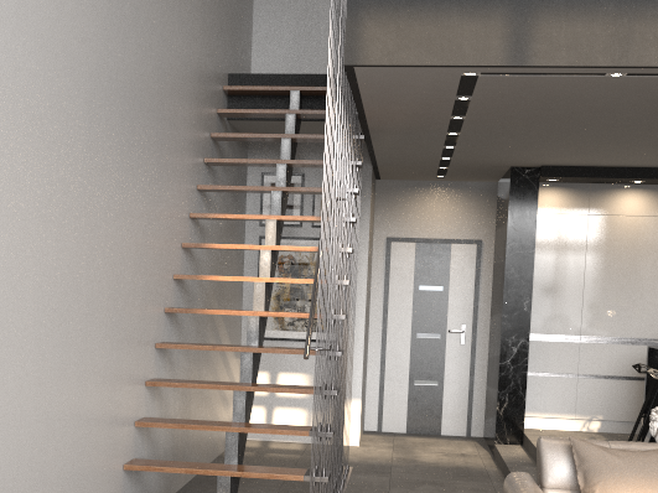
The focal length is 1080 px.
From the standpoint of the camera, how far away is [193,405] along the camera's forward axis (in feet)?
26.6

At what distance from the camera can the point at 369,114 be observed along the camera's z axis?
24.2ft

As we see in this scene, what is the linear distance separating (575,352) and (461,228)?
1916 millimetres

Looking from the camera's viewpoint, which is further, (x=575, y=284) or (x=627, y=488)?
(x=575, y=284)

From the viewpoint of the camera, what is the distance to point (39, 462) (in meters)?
4.60

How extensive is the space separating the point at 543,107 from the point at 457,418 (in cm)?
518

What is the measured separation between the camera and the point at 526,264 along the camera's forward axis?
33.0 ft

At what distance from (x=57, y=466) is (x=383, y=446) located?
5849 millimetres

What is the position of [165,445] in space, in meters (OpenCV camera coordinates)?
(-1.10, 1.33, 7.15)

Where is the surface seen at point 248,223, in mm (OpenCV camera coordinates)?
(-775, -211, 10469)

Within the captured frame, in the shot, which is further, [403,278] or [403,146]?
[403,278]

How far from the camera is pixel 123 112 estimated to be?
19.5 ft

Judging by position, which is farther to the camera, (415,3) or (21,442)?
(415,3)

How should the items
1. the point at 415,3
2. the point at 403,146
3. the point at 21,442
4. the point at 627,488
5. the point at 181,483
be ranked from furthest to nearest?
the point at 403,146 → the point at 181,483 → the point at 415,3 → the point at 627,488 → the point at 21,442

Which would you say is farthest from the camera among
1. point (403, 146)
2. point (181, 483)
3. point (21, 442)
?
point (403, 146)

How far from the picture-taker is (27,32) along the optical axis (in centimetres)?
444

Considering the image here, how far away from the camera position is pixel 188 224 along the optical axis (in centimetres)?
777

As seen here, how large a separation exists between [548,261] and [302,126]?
268 cm

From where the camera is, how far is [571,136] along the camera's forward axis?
322 inches

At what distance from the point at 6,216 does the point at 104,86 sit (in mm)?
1523

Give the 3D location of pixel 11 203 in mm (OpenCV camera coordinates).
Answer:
(-1255, -171, 4265)

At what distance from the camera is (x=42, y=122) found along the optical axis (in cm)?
463

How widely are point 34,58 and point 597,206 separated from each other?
692 centimetres
